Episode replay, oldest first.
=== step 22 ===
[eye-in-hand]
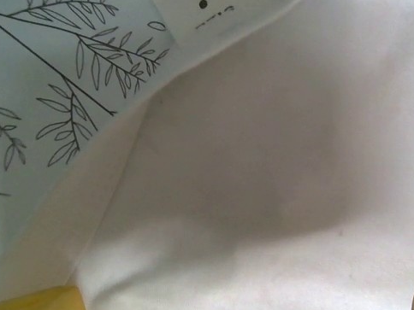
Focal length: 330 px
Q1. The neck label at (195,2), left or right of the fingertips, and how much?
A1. Left: 1.6 centimeters.

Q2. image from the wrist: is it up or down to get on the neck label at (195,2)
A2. Up.

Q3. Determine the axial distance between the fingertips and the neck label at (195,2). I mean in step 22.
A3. 4.1 centimeters.

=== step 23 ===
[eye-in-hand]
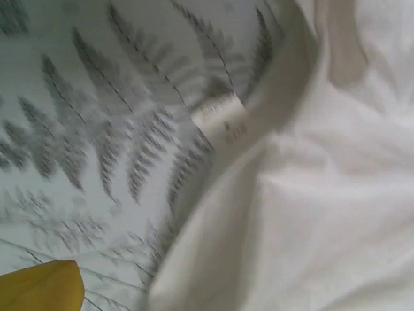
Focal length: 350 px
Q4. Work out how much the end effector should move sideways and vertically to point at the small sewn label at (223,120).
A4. Left: 1.4 centimeters, up: 0.7 centimeters.

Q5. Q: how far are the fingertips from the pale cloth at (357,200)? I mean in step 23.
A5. 12.4 centimeters.

